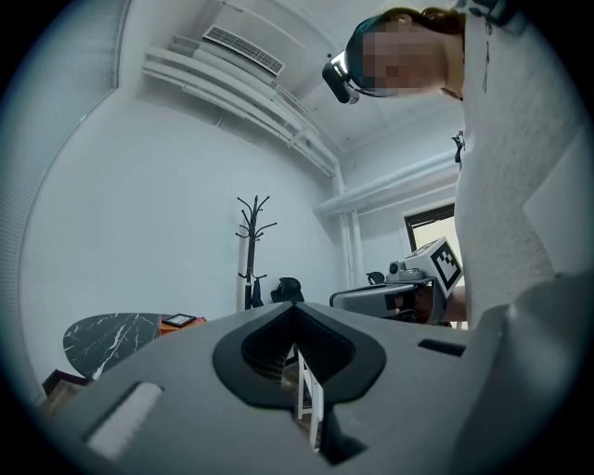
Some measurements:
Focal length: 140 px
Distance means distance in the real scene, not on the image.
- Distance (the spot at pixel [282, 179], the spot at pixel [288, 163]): 38 centimetres.
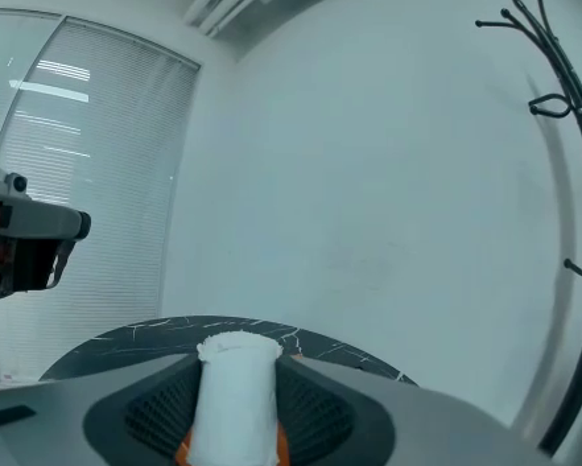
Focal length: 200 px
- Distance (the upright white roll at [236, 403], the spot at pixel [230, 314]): 103 centimetres.
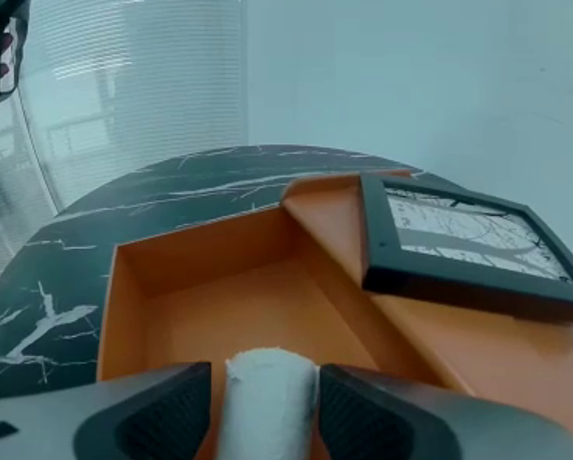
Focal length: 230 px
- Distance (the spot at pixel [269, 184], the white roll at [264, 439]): 37 centimetres.
